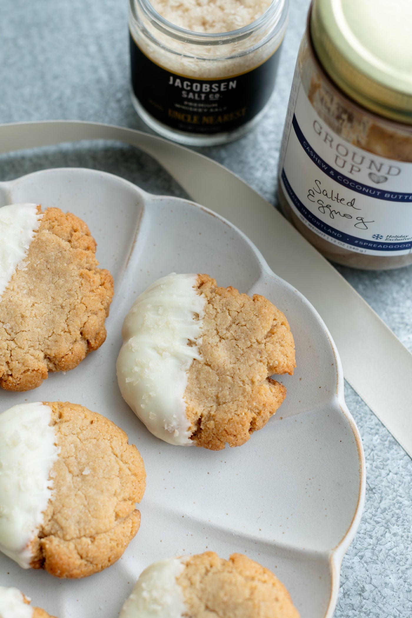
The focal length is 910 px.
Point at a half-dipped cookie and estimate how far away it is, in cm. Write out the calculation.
Location: (203, 361)
Edge pixels: (126, 315), (278, 405)
Size in pixels = √((278 - 126)² + (405 - 315)²) = 177 px
Actual size ≈ 6.9 cm
Depth = focal length × actual size / size in pixels = 910 × 6.9 / 177 = 35.5 cm
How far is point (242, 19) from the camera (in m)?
0.372
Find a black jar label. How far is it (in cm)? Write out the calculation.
Location: (201, 94)
Edge pixels: (133, 89), (269, 98)
Size in pixels = √((269 - 133)² + (98 - 89)²) = 136 px
Actual size ≈ 5.9 cm
Depth = focal length × actual size / size in pixels = 910 × 5.9 / 136 = 39.5 cm
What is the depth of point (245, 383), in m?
0.353
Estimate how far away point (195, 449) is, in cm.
36.4
